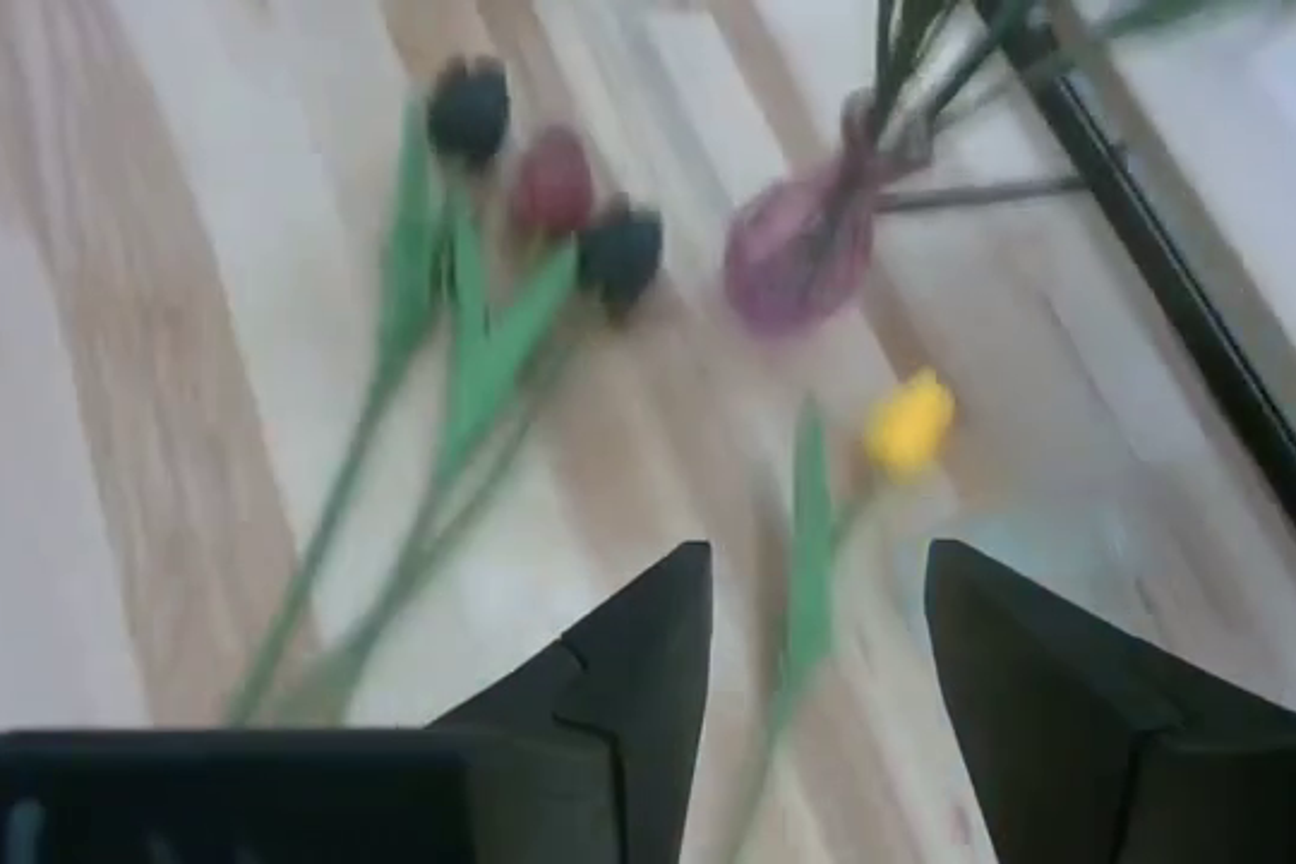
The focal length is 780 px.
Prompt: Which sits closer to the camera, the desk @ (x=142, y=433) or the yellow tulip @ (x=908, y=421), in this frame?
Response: The desk is the nearer one.

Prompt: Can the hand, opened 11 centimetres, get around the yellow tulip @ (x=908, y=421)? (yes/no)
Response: yes

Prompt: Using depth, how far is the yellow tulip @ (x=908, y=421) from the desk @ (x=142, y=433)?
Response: It comes to 11 inches.

